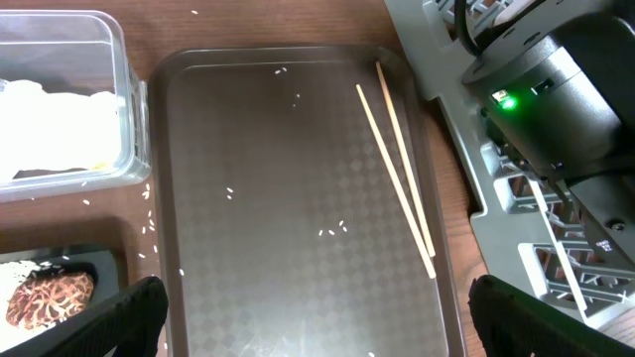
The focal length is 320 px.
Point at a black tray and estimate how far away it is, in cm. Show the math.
Location: (288, 292)
Endpoints: (158, 215), (437, 194)
Size in pixels = √((437 - 158)² + (215 - 194)²) = 280 px
True size ≈ 30.3 cm
Depth = focal length · true size / size in pixels = 320 · 30.3 / 280 = 34.6 cm
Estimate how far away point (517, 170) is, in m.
0.32
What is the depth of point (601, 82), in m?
0.11
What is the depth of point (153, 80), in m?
0.34
